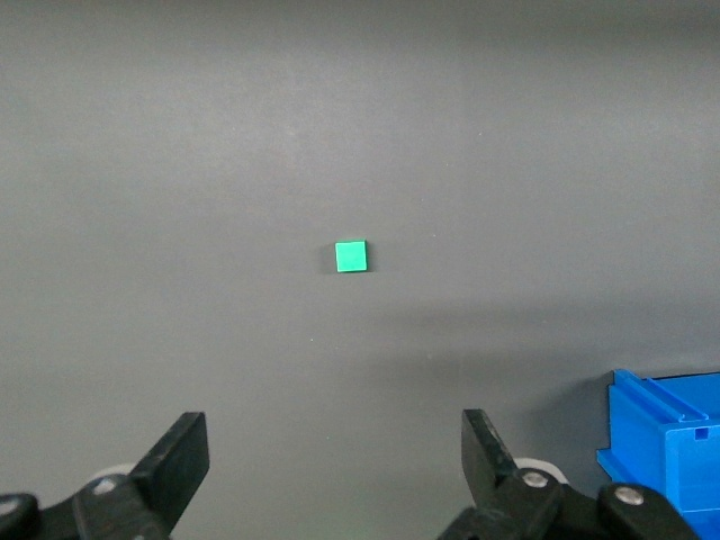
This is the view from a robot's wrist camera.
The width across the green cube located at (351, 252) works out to 3.7 cm.
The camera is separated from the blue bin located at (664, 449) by 45.5 cm.
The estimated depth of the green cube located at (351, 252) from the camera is 54.4 cm.
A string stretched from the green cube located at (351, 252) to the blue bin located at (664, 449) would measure 40.4 cm.
